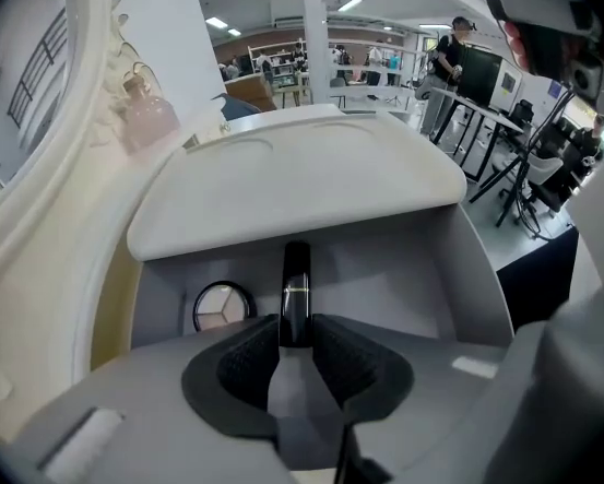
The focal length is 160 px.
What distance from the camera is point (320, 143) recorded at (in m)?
0.130

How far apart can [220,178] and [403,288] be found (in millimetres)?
172

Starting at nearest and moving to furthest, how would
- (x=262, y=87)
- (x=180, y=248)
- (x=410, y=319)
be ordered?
1. (x=180, y=248)
2. (x=410, y=319)
3. (x=262, y=87)

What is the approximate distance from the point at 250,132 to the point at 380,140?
13.2 centimetres

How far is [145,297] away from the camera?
8.6 cm

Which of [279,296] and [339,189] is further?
[279,296]

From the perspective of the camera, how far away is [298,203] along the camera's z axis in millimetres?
93

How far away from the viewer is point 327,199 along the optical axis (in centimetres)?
9.4

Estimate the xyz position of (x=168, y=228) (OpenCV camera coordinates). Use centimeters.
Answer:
(-8.8, -0.8, 9.1)

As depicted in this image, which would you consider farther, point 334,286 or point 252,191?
point 334,286

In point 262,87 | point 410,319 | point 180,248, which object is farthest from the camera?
point 262,87

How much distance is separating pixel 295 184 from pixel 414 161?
9.5 cm

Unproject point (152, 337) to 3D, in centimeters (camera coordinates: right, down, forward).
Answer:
(-10.5, 6.9, 8.2)

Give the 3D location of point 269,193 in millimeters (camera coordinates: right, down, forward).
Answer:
(-20, -30, 100)

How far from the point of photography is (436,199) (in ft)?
0.296

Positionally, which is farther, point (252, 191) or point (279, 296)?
point (279, 296)

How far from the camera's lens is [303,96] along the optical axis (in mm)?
2356

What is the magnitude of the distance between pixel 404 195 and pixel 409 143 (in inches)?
2.87

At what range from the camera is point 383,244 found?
0.142m

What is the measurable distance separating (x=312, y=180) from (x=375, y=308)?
0.106 metres

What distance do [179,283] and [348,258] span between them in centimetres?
14.9

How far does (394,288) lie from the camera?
0.125m

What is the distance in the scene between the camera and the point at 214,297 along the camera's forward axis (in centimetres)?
11.6
